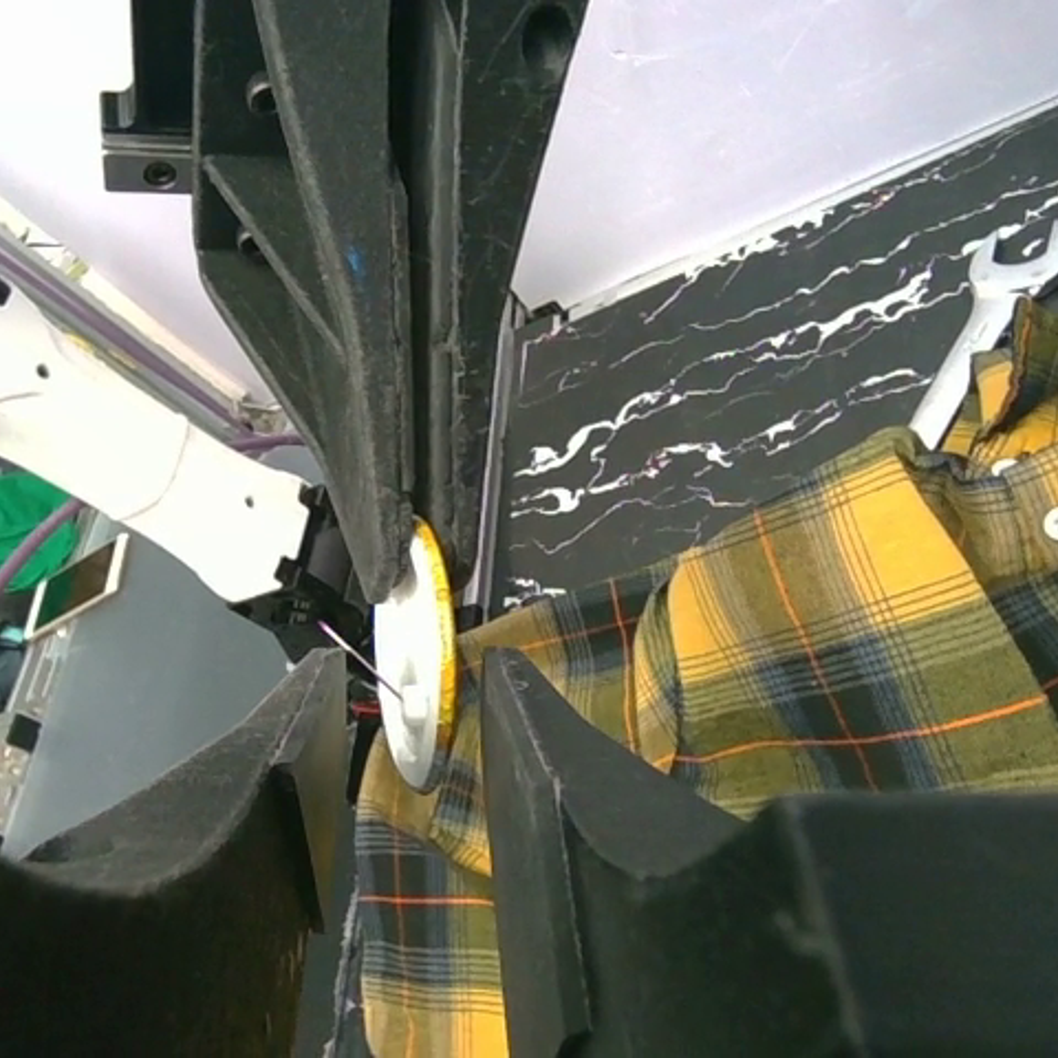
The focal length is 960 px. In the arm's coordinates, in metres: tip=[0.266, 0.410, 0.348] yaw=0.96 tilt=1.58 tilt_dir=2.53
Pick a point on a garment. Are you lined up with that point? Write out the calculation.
Garment: at (913, 638)
Spot straight below the gripper: (377, 653)
Offset right in the image ≈ 0.058 m
Offset up in the image ≈ 0.108 m
Image right, in the arm's axes = (cos(yaw), sin(yaw)) = (cos(0.96), sin(0.96)) = (0.574, 0.819)
Image up, in the arm's axes = (-sin(yaw), cos(yaw)) = (-0.819, 0.574)
Move = offset right · image right + offset up · image up = 0.058 · (0.574, 0.819) + 0.108 · (-0.819, 0.574) = (-0.055, 0.109) m
Target = tip + move = (0.266, 0.410) + (-0.055, 0.109) = (0.211, 0.519) m
Distance to move = √((-0.055)² + 0.109²) = 0.122 m
Lined up (within 0.02 m)? 0.122 ≥ 0.02, so no
